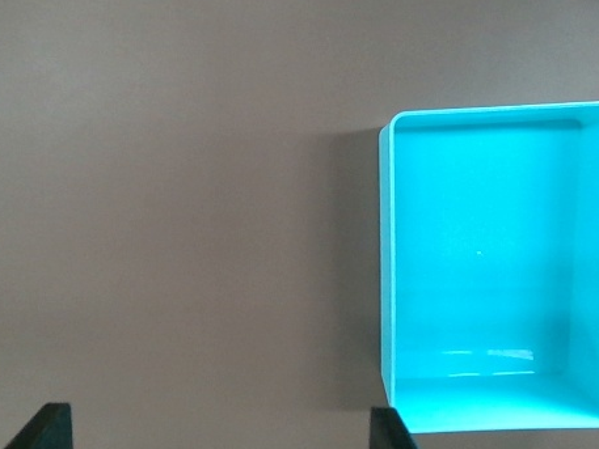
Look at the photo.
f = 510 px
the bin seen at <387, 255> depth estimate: 0.546 metres.
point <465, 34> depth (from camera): 0.559 metres.
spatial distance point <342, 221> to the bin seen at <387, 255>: 0.068 metres.
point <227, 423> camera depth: 0.617 metres.
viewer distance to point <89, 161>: 0.561 metres.
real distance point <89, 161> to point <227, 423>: 0.356 metres.
